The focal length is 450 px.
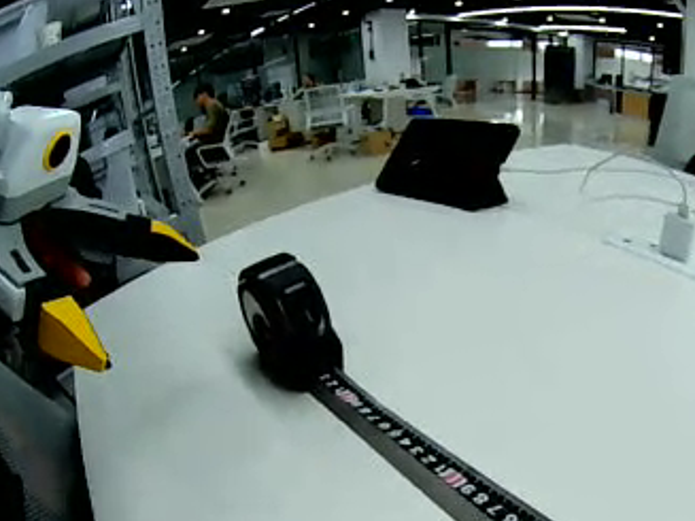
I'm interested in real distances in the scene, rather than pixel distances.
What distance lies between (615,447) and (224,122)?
4718 millimetres

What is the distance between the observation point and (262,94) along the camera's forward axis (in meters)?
5.748

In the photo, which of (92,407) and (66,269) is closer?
(66,269)

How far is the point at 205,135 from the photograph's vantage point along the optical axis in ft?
14.439

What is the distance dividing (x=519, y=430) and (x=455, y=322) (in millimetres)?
130

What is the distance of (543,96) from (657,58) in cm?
157.1

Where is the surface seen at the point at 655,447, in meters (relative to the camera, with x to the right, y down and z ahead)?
(0.184, 0.104, 0.206)

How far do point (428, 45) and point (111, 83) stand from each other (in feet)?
15.575

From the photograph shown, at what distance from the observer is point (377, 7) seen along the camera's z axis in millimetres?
5565

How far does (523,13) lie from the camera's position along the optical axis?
5294mm

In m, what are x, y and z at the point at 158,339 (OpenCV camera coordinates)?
(-0.200, 0.070, 0.441)

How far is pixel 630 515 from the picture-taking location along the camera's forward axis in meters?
0.170

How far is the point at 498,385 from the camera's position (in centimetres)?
28.2

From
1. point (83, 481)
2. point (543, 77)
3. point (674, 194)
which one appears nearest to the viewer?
point (83, 481)

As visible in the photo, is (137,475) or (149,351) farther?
(149,351)

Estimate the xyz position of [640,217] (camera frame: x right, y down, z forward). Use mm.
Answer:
(408, -85, 549)

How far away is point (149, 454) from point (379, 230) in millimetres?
388

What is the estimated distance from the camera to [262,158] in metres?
5.047

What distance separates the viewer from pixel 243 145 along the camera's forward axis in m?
5.490

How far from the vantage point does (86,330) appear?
0.642 feet

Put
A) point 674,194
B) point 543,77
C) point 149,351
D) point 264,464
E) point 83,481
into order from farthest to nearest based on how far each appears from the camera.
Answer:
point 543,77 → point 674,194 → point 149,351 → point 83,481 → point 264,464

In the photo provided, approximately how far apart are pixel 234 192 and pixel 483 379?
393.4 centimetres

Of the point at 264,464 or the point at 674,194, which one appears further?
the point at 674,194
